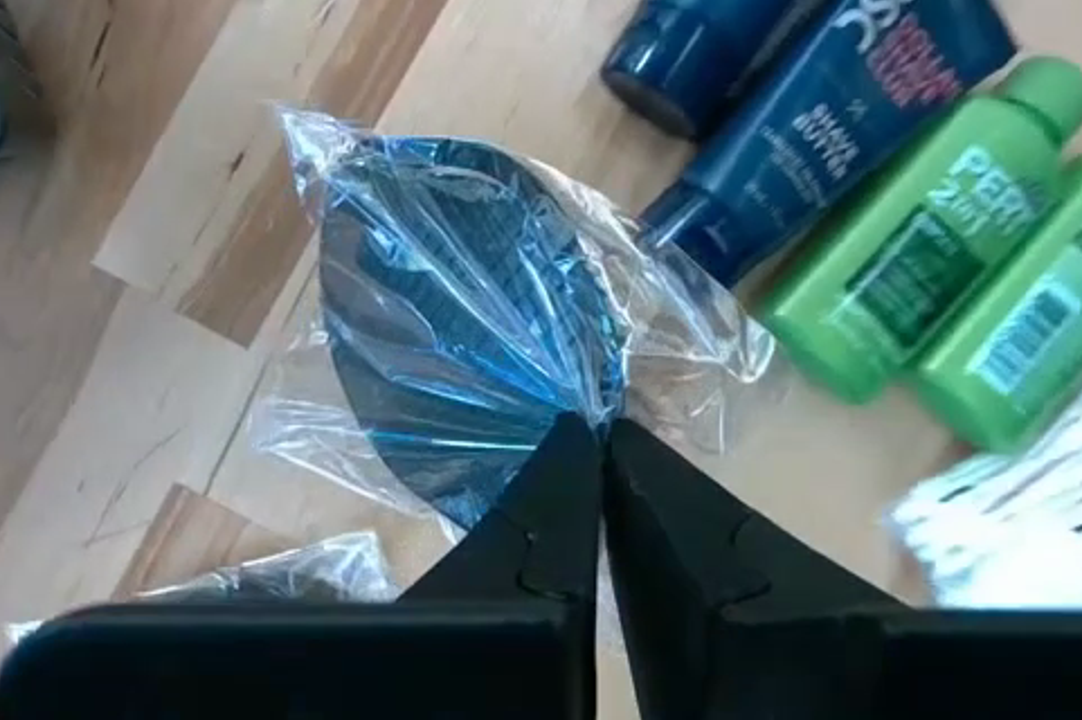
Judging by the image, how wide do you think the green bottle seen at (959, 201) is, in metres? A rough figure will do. 0.04
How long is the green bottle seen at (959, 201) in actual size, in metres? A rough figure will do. 0.10
